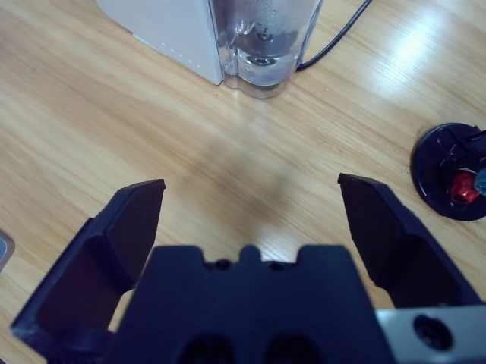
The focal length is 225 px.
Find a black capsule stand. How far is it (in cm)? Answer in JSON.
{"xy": [447, 171], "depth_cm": 24.0}
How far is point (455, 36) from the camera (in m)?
0.276
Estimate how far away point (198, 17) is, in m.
0.175
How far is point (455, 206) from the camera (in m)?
0.237
